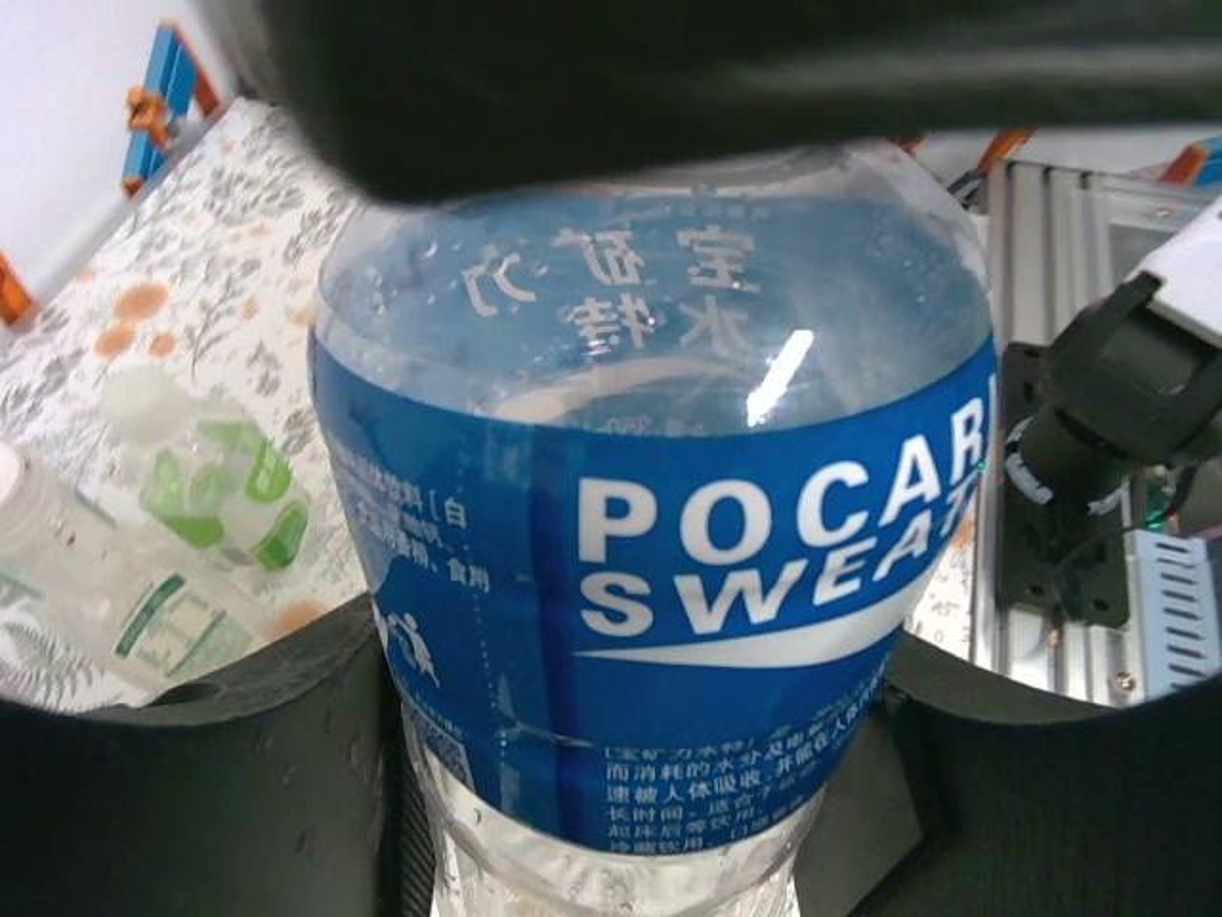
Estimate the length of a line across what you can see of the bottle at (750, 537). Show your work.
Physical span ≈ 5.4 cm
Edge pixels: (369, 587), (963, 510)
Span in pixels = √((963 − 369)² + (587 − 510)²) = 599 px
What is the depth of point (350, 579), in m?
0.453
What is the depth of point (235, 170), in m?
0.671
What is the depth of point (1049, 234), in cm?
58.9
